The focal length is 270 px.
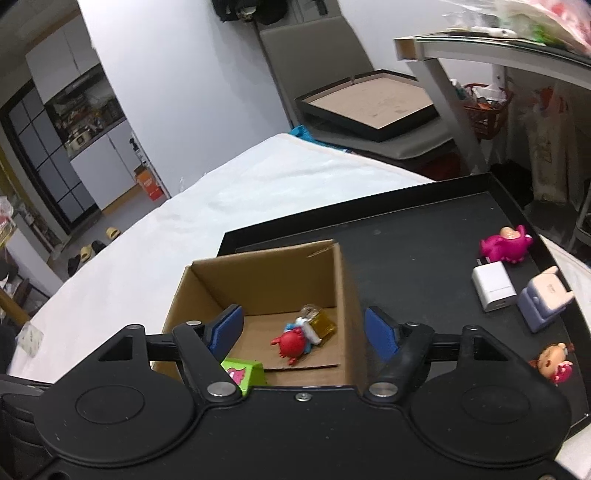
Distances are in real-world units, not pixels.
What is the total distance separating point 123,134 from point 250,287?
2.579m

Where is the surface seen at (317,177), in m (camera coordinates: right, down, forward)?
(0.026, -0.124, 0.504)

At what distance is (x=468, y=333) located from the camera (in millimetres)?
79

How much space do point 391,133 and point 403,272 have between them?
40.2cm

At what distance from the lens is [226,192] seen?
584mm

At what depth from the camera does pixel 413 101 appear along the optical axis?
0.686 meters

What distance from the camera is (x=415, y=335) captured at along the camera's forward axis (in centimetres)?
8.4

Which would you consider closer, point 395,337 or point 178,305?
point 395,337

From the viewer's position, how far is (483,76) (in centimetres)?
54.8

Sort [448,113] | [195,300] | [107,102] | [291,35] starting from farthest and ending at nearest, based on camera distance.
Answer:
1. [107,102]
2. [291,35]
3. [448,113]
4. [195,300]

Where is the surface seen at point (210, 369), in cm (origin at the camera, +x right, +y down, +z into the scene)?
(-2.4, 3.3, 6.4)

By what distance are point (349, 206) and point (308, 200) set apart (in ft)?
0.372

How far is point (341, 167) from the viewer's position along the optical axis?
0.500 meters

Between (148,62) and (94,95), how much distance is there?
165.8 centimetres

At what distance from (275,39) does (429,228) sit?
0.764m

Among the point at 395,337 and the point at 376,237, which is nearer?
the point at 395,337

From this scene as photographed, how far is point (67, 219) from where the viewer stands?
2.309 metres

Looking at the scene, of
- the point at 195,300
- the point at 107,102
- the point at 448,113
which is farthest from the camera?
the point at 107,102

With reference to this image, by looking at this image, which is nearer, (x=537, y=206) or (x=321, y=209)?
(x=321, y=209)

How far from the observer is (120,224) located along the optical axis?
187.6 centimetres

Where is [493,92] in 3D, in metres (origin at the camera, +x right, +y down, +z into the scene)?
(0.476, -0.381, 0.493)

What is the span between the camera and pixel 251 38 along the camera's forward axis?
1.271 m
